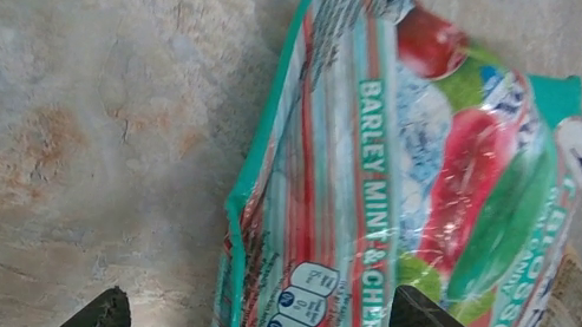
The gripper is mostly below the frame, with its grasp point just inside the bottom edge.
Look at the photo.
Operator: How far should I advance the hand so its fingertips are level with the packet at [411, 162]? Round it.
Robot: 3 centimeters
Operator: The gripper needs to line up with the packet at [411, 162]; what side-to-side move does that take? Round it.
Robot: Right 4 centimeters
